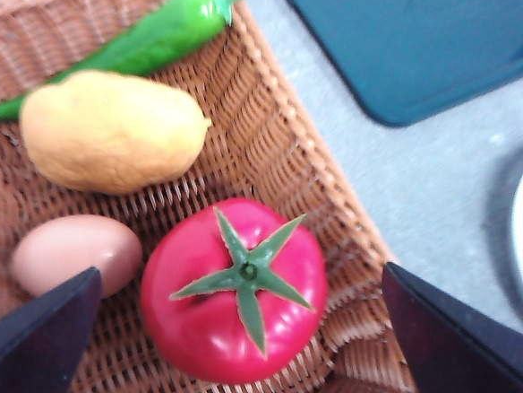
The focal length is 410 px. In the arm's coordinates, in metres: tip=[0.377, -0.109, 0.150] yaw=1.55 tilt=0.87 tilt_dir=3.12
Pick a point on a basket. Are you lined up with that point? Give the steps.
Basket: pixel (308, 142)
Spot straight below the gripper: (246, 304)
Offset right in the image ≈ 0.033 m
Offset up in the image ≈ 0.084 m
Image right, in the arm's axes = (cos(yaw), sin(yaw)) = (cos(1.55), sin(1.55)) = (0.021, 1.000)
Image up, in the arm's axes = (-sin(yaw), cos(yaw)) = (-1.000, 0.021)
Move = offset right × image right + offset up × image up = 0.033 × (0.021, 1.000) + 0.084 × (-1.000, 0.021) = (-0.083, 0.035) m
Target = tip + move = (0.377, -0.109) + (-0.083, 0.035) = (0.294, -0.074) m
Length of the move = √((-0.083)² + 0.035²) = 0.090 m
Lined up (within 0.02 m)? 0.090 ≥ 0.02, so no
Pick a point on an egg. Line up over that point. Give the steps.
Egg: pixel (76, 253)
Spot straight below the gripper: (246, 304)
Offset right in the image ≈ -0.081 m
Offset up in the image ≈ 0.030 m
Image right, in the arm's axes = (cos(yaw), sin(yaw)) = (cos(1.55), sin(1.55)) = (0.021, 1.000)
Image up, in the arm's axes = (-sin(yaw), cos(yaw)) = (-1.000, 0.021)
Move = offset right × image right + offset up × image up = -0.081 × (0.021, 1.000) + 0.030 × (-1.000, 0.021) = (-0.032, -0.080) m
Target = tip + move = (0.377, -0.109) + (-0.032, -0.080) = (0.345, -0.189) m
Length of the move = √((-0.032)² + (-0.080)²) = 0.086 m
Lined up already (within 0.02 m)? 0.086 ≥ 0.02, so no
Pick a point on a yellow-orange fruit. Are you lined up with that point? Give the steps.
Yellow-orange fruit: pixel (112, 134)
Spot straight below the gripper: (246, 304)
Offset right in the image ≈ -0.065 m
Offset up in the image ≈ 0.084 m
Image right, in the arm's axes = (cos(yaw), sin(yaw)) = (cos(1.55), sin(1.55)) = (0.021, 1.000)
Image up, in the arm's axes = (-sin(yaw), cos(yaw)) = (-1.000, 0.021)
Move = offset right × image right + offset up × image up = -0.065 × (0.021, 1.000) + 0.084 × (-1.000, 0.021) = (-0.085, -0.063) m
Target = tip + move = (0.377, -0.109) + (-0.085, -0.063) = (0.292, -0.172) m
Length of the move = √((-0.085)² + (-0.063)²) = 0.106 m
Lined up (within 0.02 m)? 0.106 ≥ 0.02, so no
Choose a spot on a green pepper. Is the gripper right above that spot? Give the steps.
Green pepper: pixel (148, 38)
Spot straight below the gripper: (246, 304)
Offset right in the image ≈ -0.056 m
Offset up in the image ≈ 0.157 m
Image right, in the arm's axes = (cos(yaw), sin(yaw)) = (cos(1.55), sin(1.55)) = (0.021, 1.000)
Image up, in the arm's axes = (-sin(yaw), cos(yaw)) = (-1.000, 0.021)
Move = offset right × image right + offset up × image up = -0.056 × (0.021, 1.000) + 0.157 × (-1.000, 0.021) = (-0.158, -0.053) m
Target = tip + move = (0.377, -0.109) + (-0.158, -0.053) = (0.219, -0.162) m
Length of the move = √((-0.158)² + (-0.053)²) = 0.167 m
Lined up (within 0.02 m)? 0.167 ≥ 0.02, so no
